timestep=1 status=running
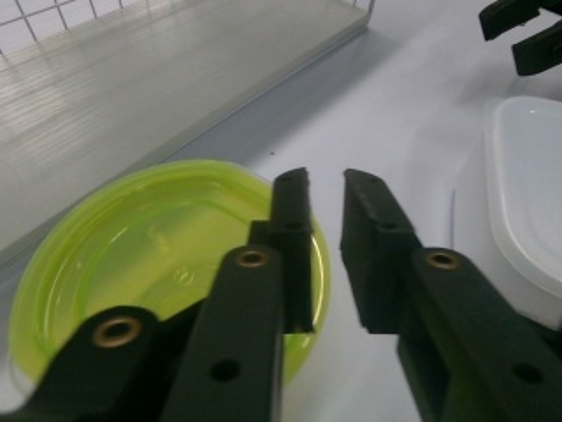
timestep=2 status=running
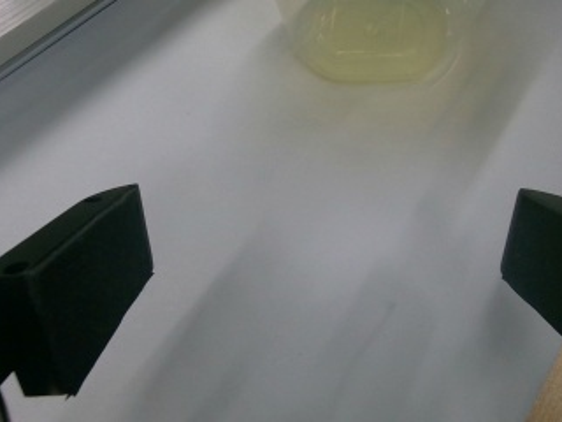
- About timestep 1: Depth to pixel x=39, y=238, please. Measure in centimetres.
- 20.4 cm
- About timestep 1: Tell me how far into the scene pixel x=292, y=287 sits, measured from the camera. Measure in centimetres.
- 8.5 cm
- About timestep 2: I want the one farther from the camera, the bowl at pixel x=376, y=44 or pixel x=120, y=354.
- the bowl at pixel x=376, y=44
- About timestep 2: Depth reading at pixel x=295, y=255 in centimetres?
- 12.7 cm
